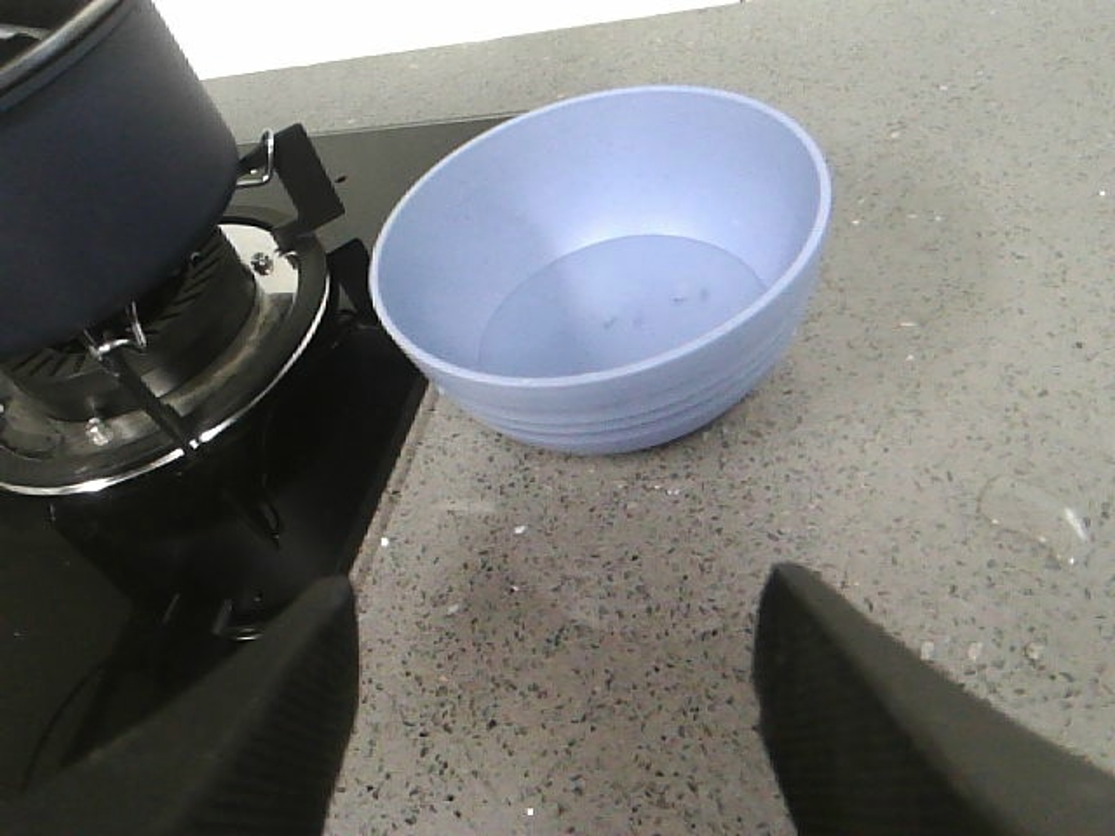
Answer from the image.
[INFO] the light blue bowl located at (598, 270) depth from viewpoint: 34.7 cm.
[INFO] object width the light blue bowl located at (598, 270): 14.1 cm.
